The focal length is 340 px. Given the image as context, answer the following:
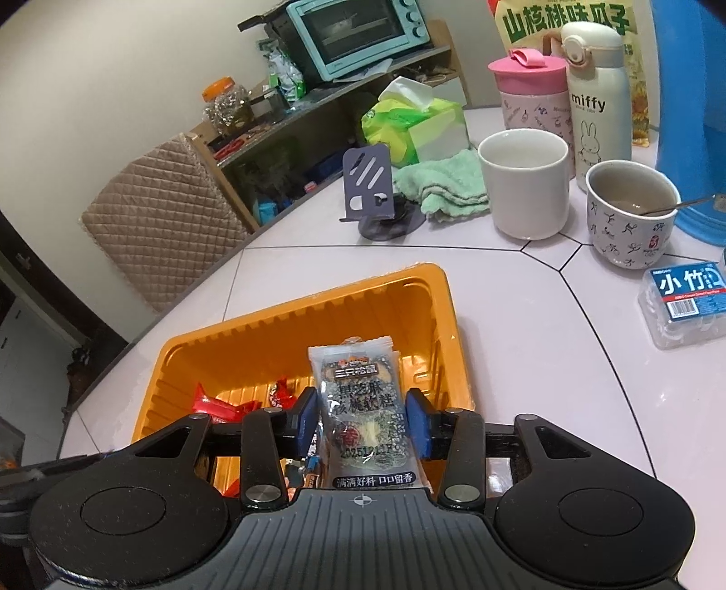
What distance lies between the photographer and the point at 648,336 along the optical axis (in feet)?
0.627

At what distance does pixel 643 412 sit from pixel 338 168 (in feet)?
3.824

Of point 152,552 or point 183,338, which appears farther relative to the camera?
point 183,338

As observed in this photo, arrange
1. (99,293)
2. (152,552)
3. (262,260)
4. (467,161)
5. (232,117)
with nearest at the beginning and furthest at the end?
(152,552) < (467,161) < (262,260) < (232,117) < (99,293)

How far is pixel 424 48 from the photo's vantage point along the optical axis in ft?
3.026

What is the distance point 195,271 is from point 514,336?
103.1 centimetres

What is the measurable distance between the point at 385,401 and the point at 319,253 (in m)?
0.304

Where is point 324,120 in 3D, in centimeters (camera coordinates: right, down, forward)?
(-15.7, -77.0, 119.2)

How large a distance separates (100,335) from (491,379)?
309.2 centimetres

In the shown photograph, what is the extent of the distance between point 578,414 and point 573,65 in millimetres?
293

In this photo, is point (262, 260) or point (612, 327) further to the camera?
point (262, 260)

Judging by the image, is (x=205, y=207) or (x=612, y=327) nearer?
(x=612, y=327)

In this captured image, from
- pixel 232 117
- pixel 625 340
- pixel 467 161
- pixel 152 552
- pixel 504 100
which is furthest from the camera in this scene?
pixel 232 117

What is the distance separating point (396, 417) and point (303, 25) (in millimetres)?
1073

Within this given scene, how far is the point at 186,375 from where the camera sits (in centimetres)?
29.9

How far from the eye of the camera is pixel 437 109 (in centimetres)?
38.2

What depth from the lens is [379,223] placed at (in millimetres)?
395

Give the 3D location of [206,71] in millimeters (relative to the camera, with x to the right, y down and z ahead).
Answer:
(-542, -839, 855)

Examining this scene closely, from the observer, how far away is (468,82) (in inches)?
38.16

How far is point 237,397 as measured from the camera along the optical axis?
30.8cm

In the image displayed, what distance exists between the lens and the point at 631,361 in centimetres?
18.9

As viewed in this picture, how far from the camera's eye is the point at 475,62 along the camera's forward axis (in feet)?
2.885

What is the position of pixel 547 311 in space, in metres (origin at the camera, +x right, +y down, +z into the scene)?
(0.147, -0.002, 0.243)
